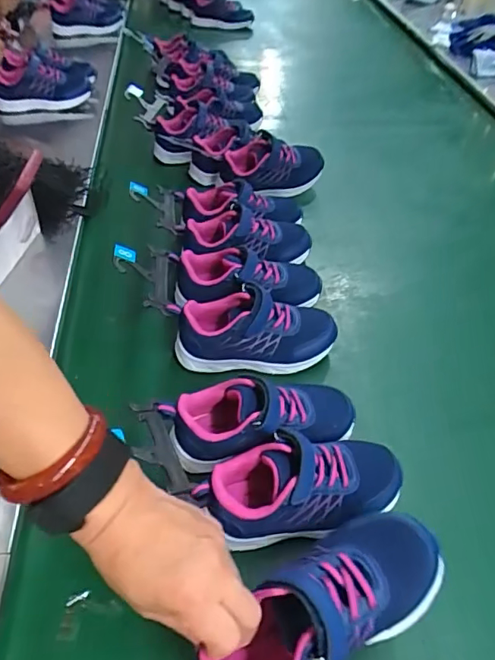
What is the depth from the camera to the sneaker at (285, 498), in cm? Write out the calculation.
Edge pixels: (212, 515), (390, 449)
Real size across the view ≈ 15.9 cm
Size in the image = √((390 − 212)² + (515 − 449)²) = 190 px
Focal length ≈ 500 px
Depth = focal length × real size / size in the image = 500 × 15.9 / 190 = 41.8 cm
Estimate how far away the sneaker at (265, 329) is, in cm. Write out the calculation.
Edge pixels: (177, 328), (337, 330)
Real size across the view ≈ 17.1 cm
Size in the image = √((337 − 177)² + (330 − 328)²) = 160 px
Depth = focal length × real size / size in the image = 500 × 17.1 / 160 = 53.4 cm
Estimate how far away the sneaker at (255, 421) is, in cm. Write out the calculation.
Edge pixels: (171, 440), (347, 396)
Real size across the view ≈ 16.5 cm
Size in the image = √((347 − 171)² + (440 − 396)²) = 181 px
Depth = focal length × real size / size in the image = 500 × 16.5 / 181 = 45.6 cm
